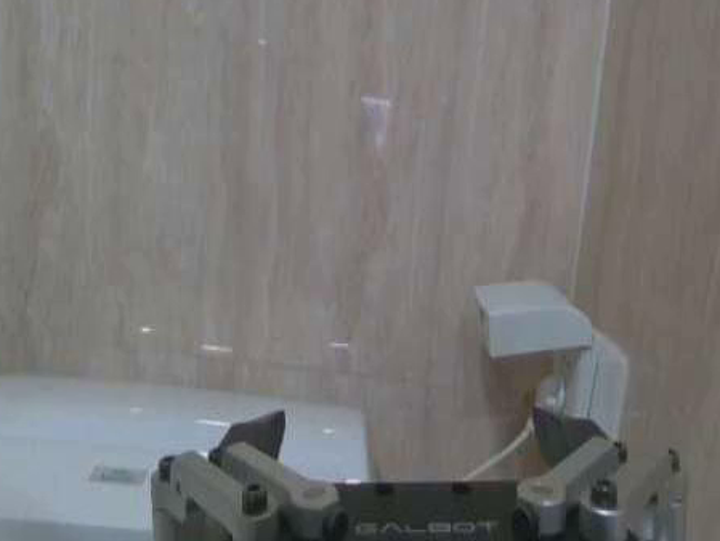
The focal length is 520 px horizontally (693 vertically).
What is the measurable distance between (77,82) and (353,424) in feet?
1.48

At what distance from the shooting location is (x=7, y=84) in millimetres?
646

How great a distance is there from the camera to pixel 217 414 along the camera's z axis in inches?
21.95

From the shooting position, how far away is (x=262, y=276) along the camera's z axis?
0.68m

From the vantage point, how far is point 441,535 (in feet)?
0.45

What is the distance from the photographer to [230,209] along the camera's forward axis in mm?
666

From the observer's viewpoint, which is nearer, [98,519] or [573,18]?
[98,519]

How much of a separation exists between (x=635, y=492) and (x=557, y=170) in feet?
1.87

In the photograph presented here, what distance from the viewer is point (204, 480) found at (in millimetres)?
150

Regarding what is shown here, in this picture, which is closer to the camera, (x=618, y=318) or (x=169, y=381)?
(x=618, y=318)

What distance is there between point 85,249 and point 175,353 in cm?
14.6

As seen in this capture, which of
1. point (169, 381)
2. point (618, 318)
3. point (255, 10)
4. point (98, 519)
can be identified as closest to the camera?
point (98, 519)

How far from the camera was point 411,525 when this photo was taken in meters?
0.14

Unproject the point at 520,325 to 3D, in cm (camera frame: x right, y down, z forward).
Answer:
(17.2, 4.3, 54.9)

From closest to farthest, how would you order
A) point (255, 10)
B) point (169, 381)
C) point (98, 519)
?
point (98, 519), point (255, 10), point (169, 381)

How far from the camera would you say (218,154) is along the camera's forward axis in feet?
2.15

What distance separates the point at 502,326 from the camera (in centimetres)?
55.0

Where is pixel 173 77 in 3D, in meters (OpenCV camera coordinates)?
(-0.225, -0.176, 0.645)

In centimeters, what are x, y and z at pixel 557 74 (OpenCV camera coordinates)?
(25.2, -18.8, 65.0)

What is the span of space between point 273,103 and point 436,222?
23.4cm

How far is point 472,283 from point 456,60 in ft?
0.70

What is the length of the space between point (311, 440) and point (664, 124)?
1.424 ft
